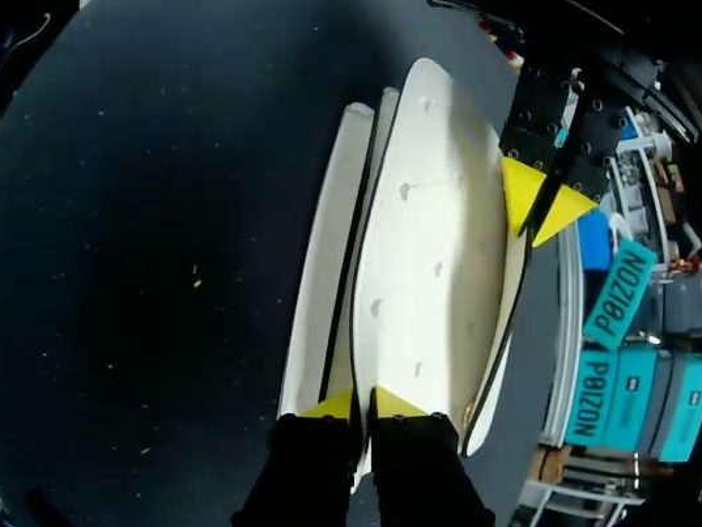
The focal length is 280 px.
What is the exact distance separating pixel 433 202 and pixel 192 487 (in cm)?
18.2

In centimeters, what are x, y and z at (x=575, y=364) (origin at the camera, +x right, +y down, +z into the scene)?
(73.3, 31.4, 64.1)

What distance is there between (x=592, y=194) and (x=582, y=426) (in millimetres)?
1022

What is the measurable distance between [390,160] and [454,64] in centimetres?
28.6

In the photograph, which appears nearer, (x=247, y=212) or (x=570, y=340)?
(x=247, y=212)

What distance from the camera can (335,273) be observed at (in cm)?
14.0

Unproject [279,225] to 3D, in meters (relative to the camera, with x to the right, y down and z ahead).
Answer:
(-0.034, -0.018, 0.128)

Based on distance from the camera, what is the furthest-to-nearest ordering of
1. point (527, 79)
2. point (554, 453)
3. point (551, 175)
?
point (554, 453)
point (551, 175)
point (527, 79)

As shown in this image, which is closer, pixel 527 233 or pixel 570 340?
pixel 527 233

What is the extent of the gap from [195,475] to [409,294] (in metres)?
0.14

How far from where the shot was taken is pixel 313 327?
0.13 meters

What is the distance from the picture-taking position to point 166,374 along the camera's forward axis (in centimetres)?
9.1

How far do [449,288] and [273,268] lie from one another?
0.283ft

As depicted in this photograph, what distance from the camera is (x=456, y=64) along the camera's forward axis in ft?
0.89

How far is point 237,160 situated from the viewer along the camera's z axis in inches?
4.66

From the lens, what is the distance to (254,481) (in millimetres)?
102

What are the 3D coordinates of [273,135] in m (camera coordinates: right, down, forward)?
(-0.040, -0.067, 0.130)

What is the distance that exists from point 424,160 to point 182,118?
0.12 m

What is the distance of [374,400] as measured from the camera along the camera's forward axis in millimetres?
96

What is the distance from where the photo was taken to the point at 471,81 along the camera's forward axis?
0.29m

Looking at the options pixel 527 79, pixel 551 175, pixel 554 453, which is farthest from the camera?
pixel 554 453

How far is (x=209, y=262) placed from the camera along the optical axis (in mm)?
108

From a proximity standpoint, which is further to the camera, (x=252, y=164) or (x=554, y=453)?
(x=554, y=453)
